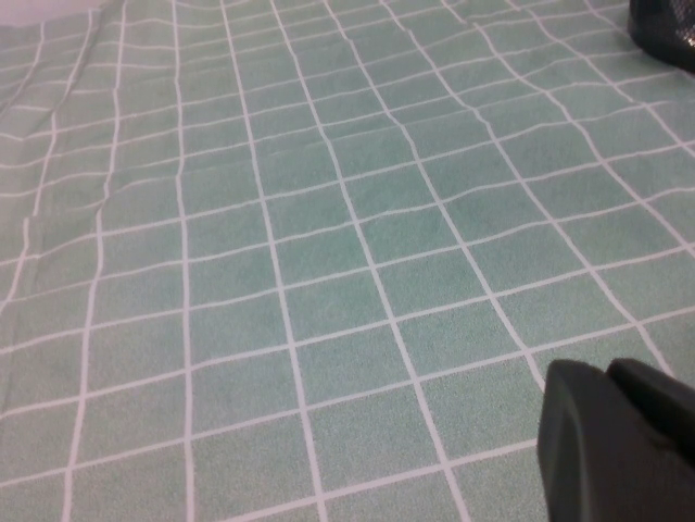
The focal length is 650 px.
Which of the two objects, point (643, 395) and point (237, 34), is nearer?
point (643, 395)

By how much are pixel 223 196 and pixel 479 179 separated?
0.15 metres

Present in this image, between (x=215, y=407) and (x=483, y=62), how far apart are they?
0.32m

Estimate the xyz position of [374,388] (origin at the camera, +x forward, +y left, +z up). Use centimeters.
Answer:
(27.1, -1.3, -4.9)

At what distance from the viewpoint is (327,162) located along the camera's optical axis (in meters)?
0.40

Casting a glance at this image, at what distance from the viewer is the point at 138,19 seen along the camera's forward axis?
2.001 feet

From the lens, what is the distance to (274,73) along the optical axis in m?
0.51

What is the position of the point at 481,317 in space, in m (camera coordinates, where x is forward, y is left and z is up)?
(0.291, -0.061, -0.021)

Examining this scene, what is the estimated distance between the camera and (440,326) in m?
0.29

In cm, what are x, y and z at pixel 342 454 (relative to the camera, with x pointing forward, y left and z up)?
(25.0, 0.0, -7.0)

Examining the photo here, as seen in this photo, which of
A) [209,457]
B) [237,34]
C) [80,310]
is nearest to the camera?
[209,457]

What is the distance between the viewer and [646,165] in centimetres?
35.3

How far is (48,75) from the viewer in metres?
0.56

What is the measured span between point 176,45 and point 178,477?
0.43 m

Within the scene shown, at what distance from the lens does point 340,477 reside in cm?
24.3

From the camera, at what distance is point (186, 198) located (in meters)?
0.40

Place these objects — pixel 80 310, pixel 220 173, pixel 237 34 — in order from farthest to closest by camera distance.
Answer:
pixel 237 34 > pixel 220 173 > pixel 80 310

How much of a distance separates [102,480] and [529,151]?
0.28 m

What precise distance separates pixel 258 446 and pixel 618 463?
0.20 metres

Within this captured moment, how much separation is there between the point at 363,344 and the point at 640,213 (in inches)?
6.08

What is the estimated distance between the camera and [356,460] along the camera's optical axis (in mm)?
247

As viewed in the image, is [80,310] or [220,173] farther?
[220,173]

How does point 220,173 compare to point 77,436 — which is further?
point 220,173
